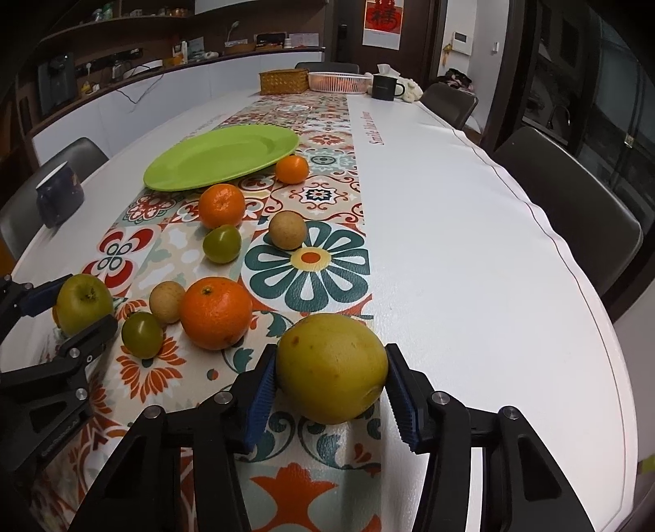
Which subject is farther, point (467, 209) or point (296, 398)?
point (467, 209)

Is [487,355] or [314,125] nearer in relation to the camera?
[487,355]

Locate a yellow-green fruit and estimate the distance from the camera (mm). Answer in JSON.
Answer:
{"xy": [331, 368], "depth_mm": 85}

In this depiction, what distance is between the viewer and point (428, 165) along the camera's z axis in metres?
0.320

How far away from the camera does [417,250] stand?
0.646 feet

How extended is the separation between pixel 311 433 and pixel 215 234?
5.50 inches

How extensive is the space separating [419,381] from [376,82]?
37.38 inches

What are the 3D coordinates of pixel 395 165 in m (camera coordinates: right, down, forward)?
(0.085, -0.155, 0.304)

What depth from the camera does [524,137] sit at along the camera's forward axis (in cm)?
33.3

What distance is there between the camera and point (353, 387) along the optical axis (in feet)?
0.279

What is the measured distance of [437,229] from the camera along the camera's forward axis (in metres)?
0.218

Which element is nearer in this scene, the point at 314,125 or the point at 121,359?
the point at 121,359

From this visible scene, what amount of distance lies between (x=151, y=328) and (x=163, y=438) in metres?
0.085

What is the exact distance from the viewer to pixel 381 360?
94 mm

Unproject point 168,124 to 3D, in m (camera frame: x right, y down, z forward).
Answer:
(-0.488, -0.473, 0.531)

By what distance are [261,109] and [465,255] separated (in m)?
0.625

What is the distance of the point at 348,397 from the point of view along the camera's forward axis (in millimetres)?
85

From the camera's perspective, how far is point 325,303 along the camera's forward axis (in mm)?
160
